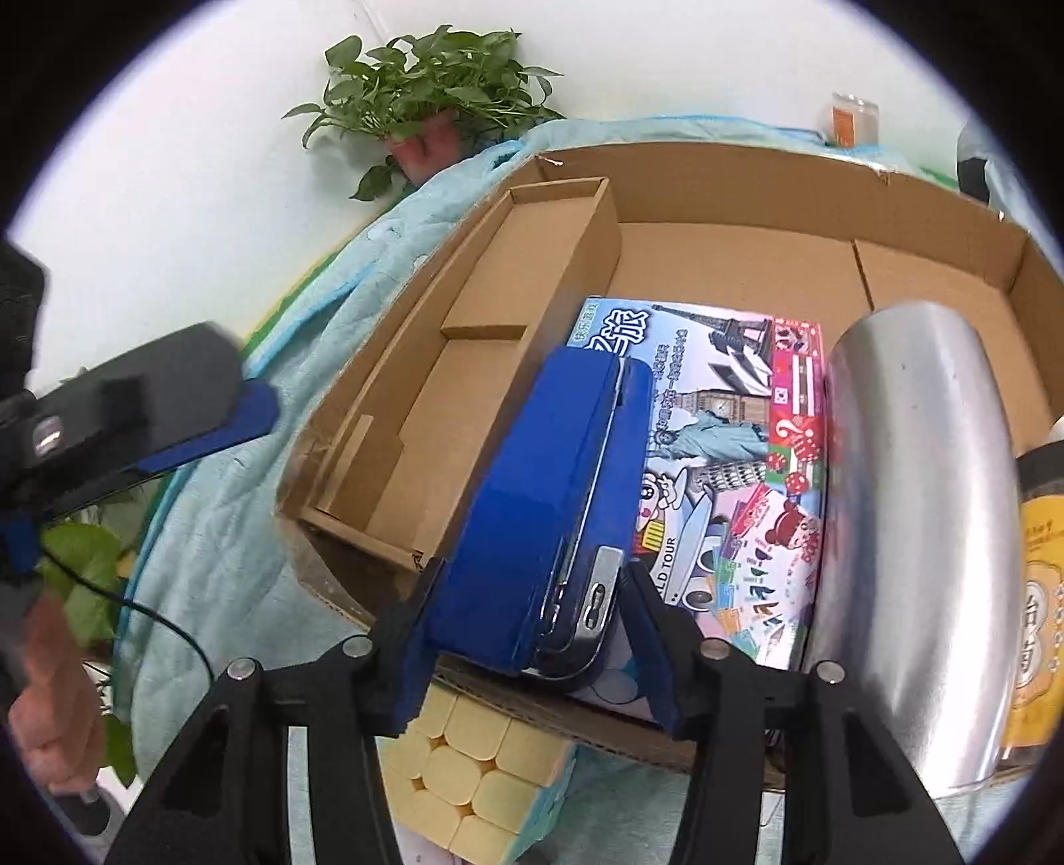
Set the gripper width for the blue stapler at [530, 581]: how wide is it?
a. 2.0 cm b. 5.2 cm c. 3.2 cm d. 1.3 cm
b.
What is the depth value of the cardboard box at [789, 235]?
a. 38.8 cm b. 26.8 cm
b.
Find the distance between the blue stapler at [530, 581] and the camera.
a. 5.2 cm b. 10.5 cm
b.
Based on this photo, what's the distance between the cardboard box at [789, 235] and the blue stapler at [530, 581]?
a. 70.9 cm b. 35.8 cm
b.
